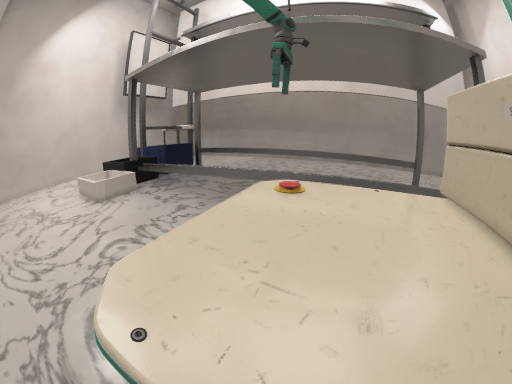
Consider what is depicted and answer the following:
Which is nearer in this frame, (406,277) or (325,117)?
(406,277)

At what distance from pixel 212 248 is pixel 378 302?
4.47 inches

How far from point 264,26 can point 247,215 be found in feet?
2.839

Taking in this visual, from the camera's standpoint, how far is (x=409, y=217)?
17.4 centimetres

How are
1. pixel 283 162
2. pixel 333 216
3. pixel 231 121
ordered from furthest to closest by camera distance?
pixel 231 121
pixel 283 162
pixel 333 216

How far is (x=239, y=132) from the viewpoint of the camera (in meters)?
2.872

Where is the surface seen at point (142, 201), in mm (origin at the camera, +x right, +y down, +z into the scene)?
(-593, 50, 887)

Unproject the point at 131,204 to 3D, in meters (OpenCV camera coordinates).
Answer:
(-0.634, 0.064, 0.839)

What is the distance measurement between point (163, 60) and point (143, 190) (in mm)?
826

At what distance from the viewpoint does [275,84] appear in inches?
22.42

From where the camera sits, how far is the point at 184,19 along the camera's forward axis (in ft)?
6.576

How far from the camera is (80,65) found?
1213 millimetres

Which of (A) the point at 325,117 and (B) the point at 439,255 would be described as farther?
(A) the point at 325,117

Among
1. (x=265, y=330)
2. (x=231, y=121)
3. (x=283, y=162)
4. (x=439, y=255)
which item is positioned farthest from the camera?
(x=231, y=121)

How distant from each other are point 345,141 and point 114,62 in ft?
10.742

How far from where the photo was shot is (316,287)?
0.094m

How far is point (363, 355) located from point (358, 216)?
15.7 centimetres

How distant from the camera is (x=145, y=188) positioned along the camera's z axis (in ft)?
3.731

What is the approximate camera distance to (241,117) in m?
2.793

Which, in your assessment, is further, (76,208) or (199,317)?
(76,208)

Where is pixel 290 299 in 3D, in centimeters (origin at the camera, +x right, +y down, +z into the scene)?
(1.8, 5.5, 8.7)

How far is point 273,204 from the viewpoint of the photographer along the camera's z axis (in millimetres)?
225

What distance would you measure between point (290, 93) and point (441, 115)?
2228 millimetres
